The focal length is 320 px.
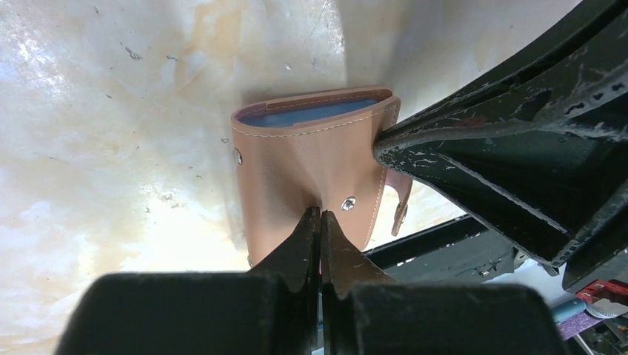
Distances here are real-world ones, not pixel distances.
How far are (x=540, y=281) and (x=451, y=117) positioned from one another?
466 mm

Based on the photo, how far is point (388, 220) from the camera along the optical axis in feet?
0.725

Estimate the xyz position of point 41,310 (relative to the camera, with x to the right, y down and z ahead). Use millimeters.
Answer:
(-154, 74, 175)

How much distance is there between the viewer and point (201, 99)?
0.121 meters

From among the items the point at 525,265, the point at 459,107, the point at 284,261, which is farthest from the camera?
the point at 525,265

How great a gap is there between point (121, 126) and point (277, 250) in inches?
3.06

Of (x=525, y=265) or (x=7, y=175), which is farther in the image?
(x=525, y=265)

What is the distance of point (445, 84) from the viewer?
6.04 inches

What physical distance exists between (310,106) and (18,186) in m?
0.117

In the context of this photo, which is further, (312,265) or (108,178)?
(108,178)

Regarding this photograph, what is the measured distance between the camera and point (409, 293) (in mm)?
32

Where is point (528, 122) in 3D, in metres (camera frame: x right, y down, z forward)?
(0.050, -0.013, 0.075)

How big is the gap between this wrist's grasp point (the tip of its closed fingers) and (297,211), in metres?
0.011

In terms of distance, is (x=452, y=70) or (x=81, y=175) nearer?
(x=81, y=175)

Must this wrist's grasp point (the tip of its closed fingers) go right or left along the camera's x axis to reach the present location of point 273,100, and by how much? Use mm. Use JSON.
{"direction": "left", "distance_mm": 18}

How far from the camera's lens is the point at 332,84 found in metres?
0.135

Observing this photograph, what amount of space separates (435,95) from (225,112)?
0.328 ft

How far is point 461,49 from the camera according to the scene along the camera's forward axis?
14.3 centimetres

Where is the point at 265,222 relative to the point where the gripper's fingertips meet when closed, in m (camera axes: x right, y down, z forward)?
(-0.024, 0.001, -0.004)

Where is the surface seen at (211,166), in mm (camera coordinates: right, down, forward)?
(-49, -5, 144)

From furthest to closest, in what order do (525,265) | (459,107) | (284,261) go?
(525,265)
(459,107)
(284,261)

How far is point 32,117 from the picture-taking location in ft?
0.352

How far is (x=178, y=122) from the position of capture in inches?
4.90

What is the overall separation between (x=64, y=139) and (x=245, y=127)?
67mm

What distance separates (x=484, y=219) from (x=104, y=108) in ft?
0.480

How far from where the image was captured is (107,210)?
143 mm

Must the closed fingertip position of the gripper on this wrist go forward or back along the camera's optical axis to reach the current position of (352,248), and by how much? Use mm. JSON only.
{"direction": "back", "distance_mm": 53}
